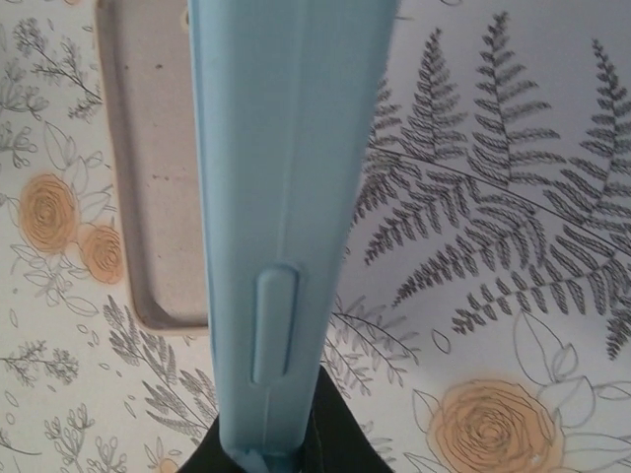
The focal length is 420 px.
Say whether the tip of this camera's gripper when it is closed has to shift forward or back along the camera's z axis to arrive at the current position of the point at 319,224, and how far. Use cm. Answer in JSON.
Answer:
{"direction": "back", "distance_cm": 4.8}

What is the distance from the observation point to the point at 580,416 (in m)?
0.143

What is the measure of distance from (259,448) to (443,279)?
10.1 centimetres

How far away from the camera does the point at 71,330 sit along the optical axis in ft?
0.647

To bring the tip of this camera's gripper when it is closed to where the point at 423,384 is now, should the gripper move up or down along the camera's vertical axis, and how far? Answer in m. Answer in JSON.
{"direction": "down", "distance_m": 0.018}

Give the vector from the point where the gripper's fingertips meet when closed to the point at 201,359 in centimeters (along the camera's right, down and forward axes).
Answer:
(-4.2, 1.8, 8.4)

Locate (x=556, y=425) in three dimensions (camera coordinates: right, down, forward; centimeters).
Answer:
(7.9, 6.2, 14.5)

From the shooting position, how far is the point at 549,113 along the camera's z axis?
14.0 cm

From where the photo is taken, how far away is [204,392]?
179 mm

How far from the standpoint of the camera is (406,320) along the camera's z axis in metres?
0.155

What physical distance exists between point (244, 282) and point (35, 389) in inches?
8.71

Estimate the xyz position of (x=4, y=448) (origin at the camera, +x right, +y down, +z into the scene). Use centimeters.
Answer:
(-17.2, 11.8, 21.6)

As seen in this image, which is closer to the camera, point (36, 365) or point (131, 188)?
point (131, 188)

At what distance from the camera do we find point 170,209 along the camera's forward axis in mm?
177

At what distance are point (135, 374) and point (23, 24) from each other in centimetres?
17.8

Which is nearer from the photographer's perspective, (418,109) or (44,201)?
(418,109)

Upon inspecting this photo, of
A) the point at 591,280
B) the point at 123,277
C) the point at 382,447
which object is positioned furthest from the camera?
the point at 123,277

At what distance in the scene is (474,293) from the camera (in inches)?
5.86

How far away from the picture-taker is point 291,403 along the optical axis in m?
0.063

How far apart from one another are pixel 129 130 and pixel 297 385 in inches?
6.24

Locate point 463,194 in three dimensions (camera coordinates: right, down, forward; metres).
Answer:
(0.050, -0.014, 0.148)

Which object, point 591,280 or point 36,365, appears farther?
point 36,365

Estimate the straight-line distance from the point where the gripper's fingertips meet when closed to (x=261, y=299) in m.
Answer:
0.051

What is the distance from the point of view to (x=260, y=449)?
0.068m

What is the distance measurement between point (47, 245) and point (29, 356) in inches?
2.40

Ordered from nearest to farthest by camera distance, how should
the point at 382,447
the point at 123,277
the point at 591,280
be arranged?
the point at 591,280, the point at 382,447, the point at 123,277

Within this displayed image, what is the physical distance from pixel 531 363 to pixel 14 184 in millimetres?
241
